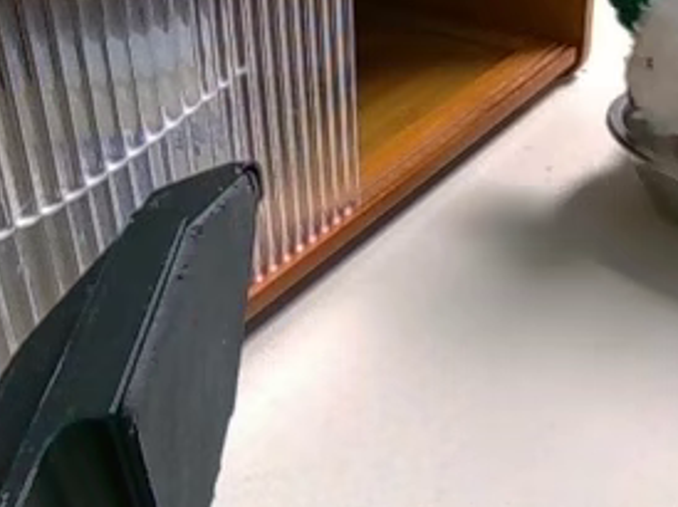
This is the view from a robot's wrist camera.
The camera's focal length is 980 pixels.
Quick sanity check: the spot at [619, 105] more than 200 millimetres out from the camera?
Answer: Yes.
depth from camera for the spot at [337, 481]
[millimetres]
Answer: 308 millimetres.
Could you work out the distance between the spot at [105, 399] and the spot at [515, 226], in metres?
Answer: 0.360 metres.
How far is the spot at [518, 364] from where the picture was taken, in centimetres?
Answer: 34.6 centimetres.
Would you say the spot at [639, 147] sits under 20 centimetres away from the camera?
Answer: No.
